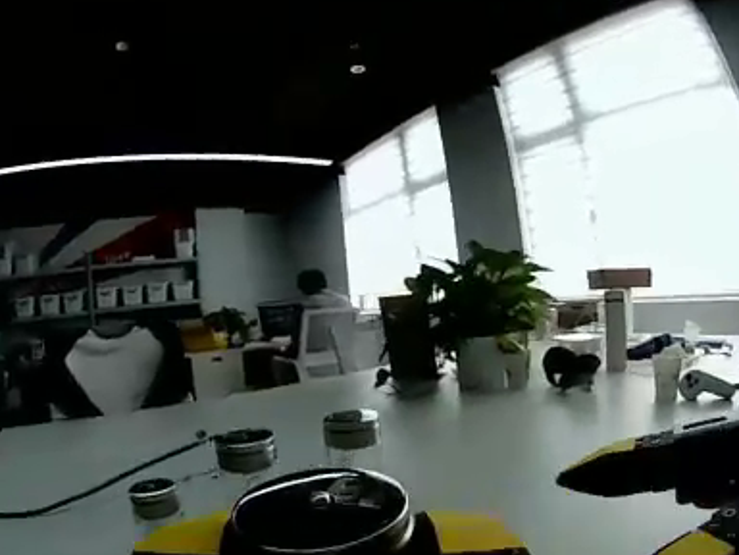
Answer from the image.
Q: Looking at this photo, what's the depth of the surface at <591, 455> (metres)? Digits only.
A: 0.179
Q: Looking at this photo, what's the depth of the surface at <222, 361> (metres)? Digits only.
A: 2.659
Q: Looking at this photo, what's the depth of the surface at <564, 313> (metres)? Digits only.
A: 1.836
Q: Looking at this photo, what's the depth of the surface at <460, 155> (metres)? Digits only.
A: 2.981
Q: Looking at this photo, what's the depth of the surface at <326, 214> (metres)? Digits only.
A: 4.747
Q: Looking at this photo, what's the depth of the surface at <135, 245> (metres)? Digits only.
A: 4.440
